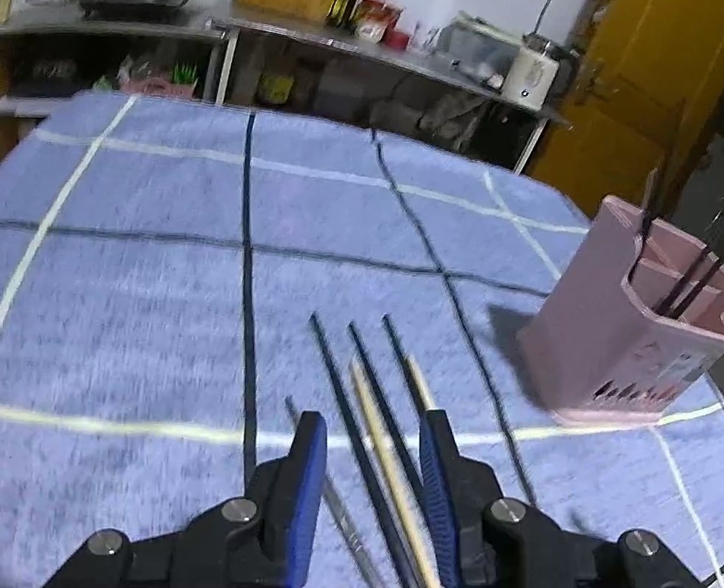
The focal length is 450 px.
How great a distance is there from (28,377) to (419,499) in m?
0.22

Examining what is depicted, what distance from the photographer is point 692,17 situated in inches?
45.00

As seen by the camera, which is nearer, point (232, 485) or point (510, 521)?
point (510, 521)

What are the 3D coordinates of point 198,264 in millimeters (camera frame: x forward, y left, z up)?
(301, 114, 21)

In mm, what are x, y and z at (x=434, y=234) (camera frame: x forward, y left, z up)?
(434, -71, 58)

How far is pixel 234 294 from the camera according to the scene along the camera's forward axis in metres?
0.29

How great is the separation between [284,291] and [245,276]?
0.03m

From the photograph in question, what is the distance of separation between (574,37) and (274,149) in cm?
173.9

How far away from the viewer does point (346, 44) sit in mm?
1125

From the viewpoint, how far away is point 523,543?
64mm

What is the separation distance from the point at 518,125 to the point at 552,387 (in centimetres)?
144.3

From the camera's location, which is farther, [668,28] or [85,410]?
[668,28]

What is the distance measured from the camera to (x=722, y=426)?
35.2 centimetres

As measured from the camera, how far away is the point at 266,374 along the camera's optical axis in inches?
9.94

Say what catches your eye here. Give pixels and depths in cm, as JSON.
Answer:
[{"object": "pink utensil holder", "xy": [632, 338], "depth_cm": 24.8}, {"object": "blue checked cloth", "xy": [98, 303], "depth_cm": 24.5}, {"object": "steel counter", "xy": [303, 33], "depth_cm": 108.1}, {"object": "yellow door", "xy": [668, 39], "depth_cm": 121.5}]

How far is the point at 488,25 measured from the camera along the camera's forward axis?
132.3 cm

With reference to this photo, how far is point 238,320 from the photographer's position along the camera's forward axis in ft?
0.91

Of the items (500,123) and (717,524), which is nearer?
(717,524)
